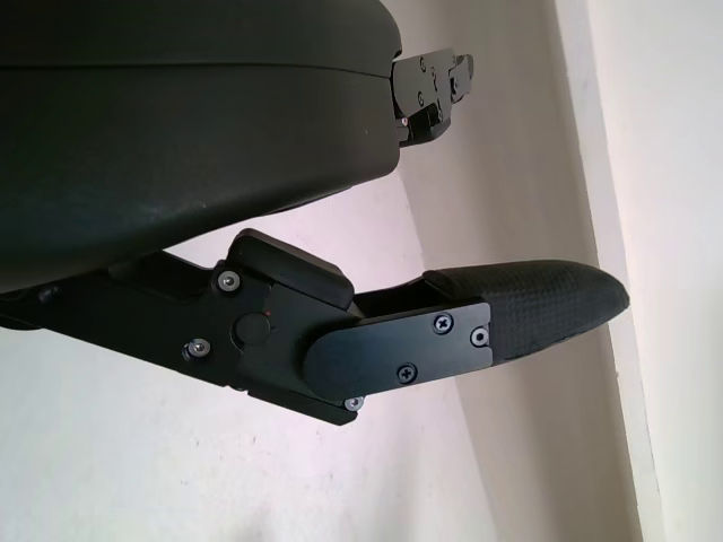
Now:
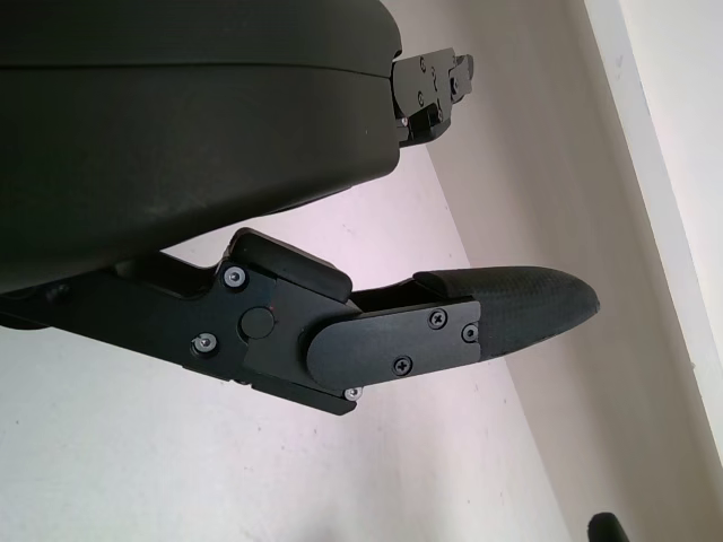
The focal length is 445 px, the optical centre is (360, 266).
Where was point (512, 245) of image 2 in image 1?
[466, 250]
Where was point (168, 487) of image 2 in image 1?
[101, 505]
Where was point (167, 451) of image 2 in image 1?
[102, 470]
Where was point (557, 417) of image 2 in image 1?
[493, 412]
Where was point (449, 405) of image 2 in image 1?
[389, 405]
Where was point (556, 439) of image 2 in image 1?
[490, 433]
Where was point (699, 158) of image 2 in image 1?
[644, 186]
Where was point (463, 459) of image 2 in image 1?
[399, 455]
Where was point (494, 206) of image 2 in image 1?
[453, 210]
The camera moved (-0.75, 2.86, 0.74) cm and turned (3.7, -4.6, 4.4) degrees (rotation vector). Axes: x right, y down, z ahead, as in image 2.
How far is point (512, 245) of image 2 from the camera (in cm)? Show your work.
Same point in image 1: (466, 250)
Lens distortion: small
Without the rotation = (466, 250) rotated by (-3.7, 4.6, -4.4) degrees = (504, 269)
Disparity in y = 269 - 245 = 24 px
Pixels from centre = 269 - 266 = 3 px
Depth = (focal length * move down - pixels from centre * move ahead) / disparity = (445 * 2.86 - 3 * 0.74) / 24 = (1272.7 - 2.22) / 24 = 1270.48 / 24 = 52.9 cm
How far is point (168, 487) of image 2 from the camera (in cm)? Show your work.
Same point in image 1: (101, 505)
Lens distortion: small
Without the rotation = (101, 505) rotated by (-3.7, 4.6, -4.4) degrees = (158, 551)
Disparity in y = 551 - 487 = 64 px
Pixels from centre = 551 - 266 = 285 px
Depth = (focal length * move down - pixels from centre * move ahead) / disparity = (445 * 2.86 - 285 * 0.74) / 64 = (1272.7 - 210.9) / 64 = 1061.8 / 64 = 16.6 cm
